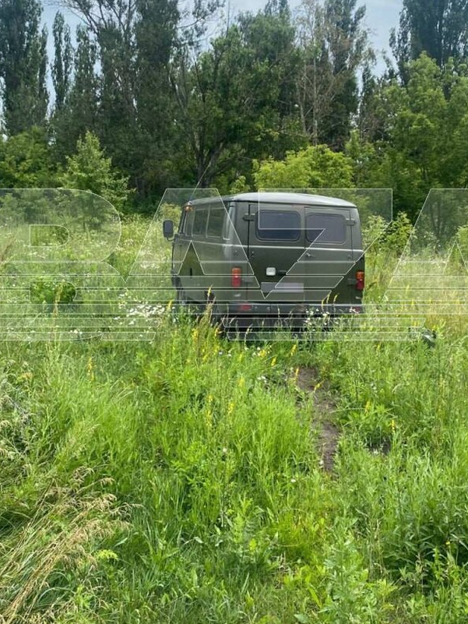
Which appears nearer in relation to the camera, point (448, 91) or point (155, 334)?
point (155, 334)

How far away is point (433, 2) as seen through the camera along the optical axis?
2144 cm

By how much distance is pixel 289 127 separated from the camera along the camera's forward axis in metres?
22.1

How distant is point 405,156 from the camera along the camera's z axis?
1347cm

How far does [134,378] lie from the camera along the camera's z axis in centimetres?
398

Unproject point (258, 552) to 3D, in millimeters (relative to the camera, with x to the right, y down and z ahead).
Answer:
(107, 996, 2380)

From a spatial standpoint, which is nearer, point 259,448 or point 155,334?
point 259,448

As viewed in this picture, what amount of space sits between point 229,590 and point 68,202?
8.56 meters

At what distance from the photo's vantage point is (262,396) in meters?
3.45

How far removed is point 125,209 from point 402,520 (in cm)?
1651

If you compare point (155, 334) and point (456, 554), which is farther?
point (155, 334)

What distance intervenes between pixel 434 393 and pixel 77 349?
2704 mm

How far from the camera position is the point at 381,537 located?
2.44 m

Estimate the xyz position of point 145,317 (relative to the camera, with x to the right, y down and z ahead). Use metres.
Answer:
(-0.73, 0.04, 4.59)

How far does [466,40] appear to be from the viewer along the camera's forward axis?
70.6ft

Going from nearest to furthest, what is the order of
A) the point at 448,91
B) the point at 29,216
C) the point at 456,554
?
the point at 456,554 < the point at 29,216 < the point at 448,91

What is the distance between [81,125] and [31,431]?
21957mm

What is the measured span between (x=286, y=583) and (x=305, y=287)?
3334 millimetres

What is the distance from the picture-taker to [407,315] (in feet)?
17.8

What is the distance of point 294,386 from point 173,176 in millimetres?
19647

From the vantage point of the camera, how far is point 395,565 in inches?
93.0

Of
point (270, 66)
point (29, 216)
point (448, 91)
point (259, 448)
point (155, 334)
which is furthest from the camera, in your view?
point (270, 66)

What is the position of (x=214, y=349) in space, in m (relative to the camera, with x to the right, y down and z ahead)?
(-0.14, 0.27, 4.09)
